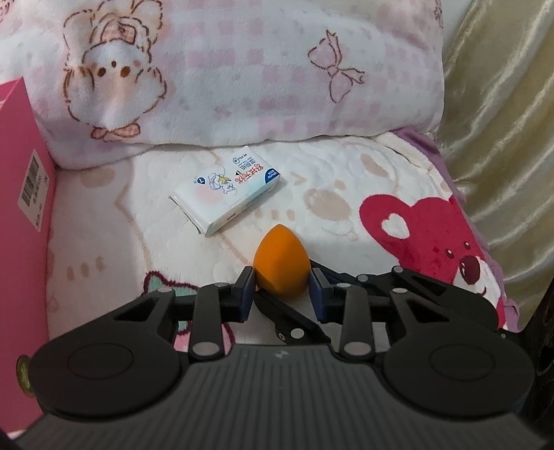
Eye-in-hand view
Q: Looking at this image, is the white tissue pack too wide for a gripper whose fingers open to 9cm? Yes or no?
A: no
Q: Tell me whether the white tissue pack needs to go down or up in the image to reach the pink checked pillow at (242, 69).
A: up
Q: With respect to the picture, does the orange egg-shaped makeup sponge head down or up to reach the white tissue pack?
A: up
